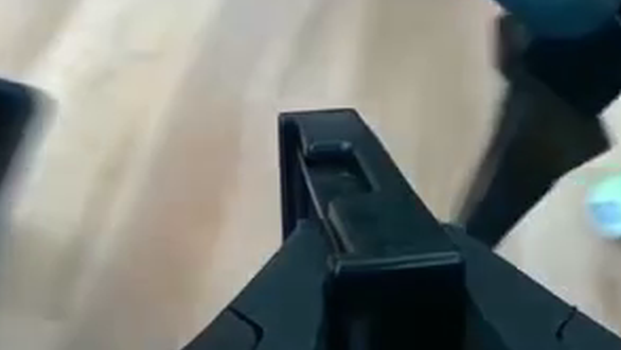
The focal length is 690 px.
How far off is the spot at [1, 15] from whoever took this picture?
Looking through the camera, the spot at [1, 15] is about 0.299 m away.
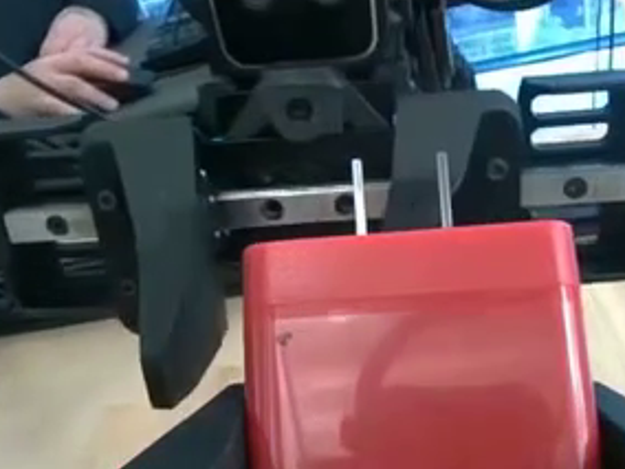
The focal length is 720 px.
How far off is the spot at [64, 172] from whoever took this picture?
Looking through the camera, the spot at [64, 172] is about 0.202 m away.
